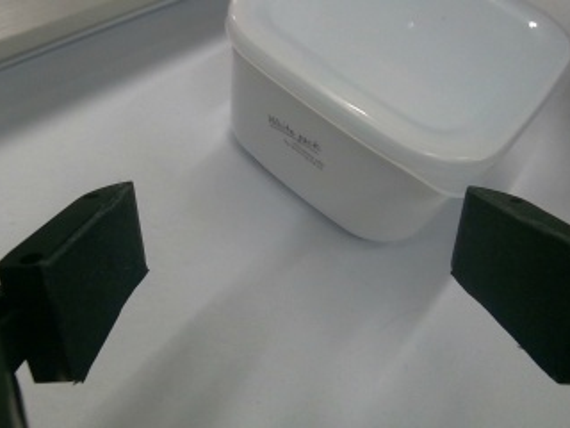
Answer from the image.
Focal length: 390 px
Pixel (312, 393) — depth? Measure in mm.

135 millimetres.

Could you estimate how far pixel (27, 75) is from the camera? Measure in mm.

193 millimetres.

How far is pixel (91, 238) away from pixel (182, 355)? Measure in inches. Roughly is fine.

3 inches.

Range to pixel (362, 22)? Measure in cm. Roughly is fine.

15 centimetres.

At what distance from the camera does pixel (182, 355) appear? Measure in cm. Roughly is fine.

13 centimetres.

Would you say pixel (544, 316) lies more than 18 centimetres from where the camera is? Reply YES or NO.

NO.

